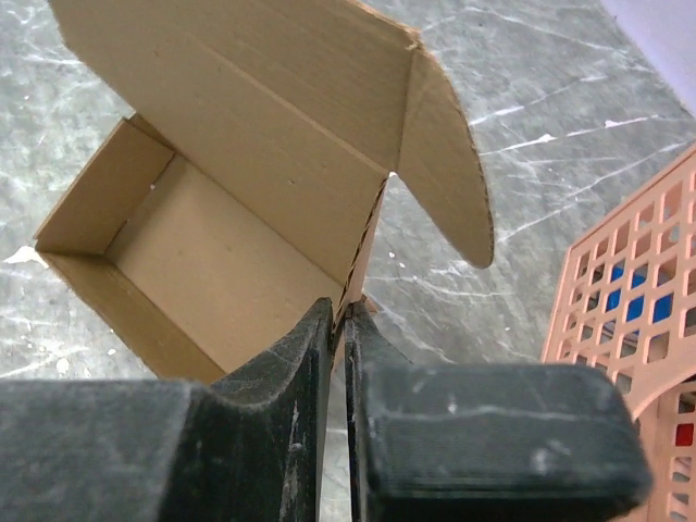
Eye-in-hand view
**Question:** my fingertips and the cardboard near (223, 211), less than 20 cm apart? Write 1 for yes and 0 for no.
**Answer:** 1

